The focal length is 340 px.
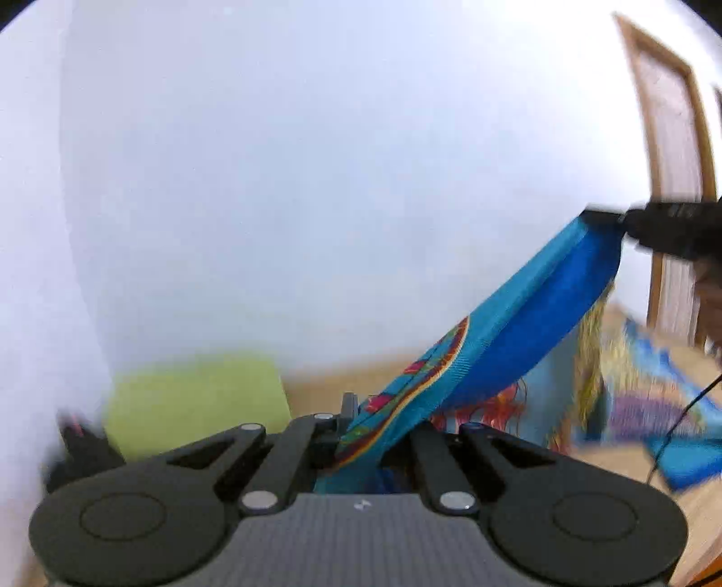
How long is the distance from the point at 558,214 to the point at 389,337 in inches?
25.04

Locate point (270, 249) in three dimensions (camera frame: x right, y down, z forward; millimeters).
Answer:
(-206, -154, 735)

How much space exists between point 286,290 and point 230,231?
0.19 meters

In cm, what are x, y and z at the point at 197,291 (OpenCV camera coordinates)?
(-38.5, -6.1, 72.5)

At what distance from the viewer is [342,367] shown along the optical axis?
2.873 feet

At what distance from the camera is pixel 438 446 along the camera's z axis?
83mm

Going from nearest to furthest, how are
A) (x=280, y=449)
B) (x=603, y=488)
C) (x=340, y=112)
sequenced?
1. (x=603, y=488)
2. (x=280, y=449)
3. (x=340, y=112)

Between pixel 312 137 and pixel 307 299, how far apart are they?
1.242 feet

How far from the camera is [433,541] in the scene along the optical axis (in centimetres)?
4.8

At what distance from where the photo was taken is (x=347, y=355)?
868 millimetres

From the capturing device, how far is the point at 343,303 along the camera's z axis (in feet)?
2.71

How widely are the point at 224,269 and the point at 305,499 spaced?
0.74 meters

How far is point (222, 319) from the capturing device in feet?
2.50

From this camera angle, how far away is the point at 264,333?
0.80m

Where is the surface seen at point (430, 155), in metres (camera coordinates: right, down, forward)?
(0.167, -0.396, 0.744)

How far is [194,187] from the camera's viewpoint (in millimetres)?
633

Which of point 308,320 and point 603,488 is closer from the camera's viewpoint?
point 603,488

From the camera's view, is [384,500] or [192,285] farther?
[192,285]

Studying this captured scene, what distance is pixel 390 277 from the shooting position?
83.7cm

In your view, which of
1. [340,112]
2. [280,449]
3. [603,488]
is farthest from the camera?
[340,112]

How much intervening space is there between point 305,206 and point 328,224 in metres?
0.07

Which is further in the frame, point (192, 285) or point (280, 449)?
point (192, 285)

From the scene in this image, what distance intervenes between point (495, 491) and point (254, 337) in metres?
0.79
